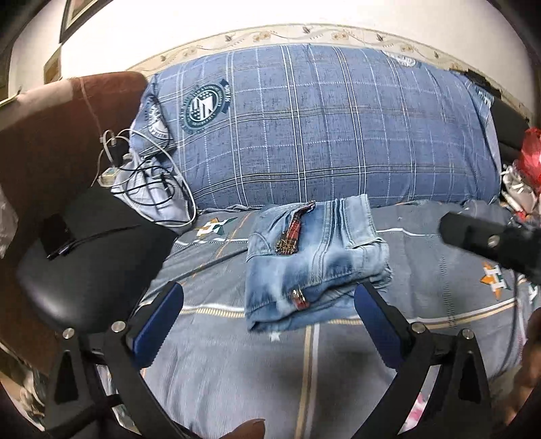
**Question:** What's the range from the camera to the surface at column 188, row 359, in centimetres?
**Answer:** 21.3

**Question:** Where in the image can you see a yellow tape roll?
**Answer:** not visible

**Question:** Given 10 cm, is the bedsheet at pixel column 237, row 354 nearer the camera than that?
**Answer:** no

